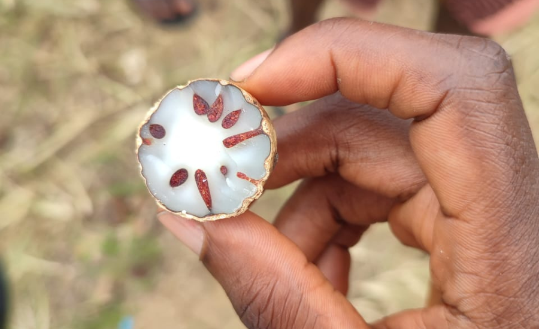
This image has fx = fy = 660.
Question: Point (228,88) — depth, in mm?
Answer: Around 169 millimetres

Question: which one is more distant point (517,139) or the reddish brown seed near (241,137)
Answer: The reddish brown seed near (241,137)

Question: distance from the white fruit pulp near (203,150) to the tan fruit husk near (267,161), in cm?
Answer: Around 1.8 centimetres

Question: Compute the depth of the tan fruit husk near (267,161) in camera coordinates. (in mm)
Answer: Around 168 millimetres

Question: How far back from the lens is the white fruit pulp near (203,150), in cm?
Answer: Around 17.2 centimetres

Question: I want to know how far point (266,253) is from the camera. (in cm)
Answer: Around 16.3 centimetres

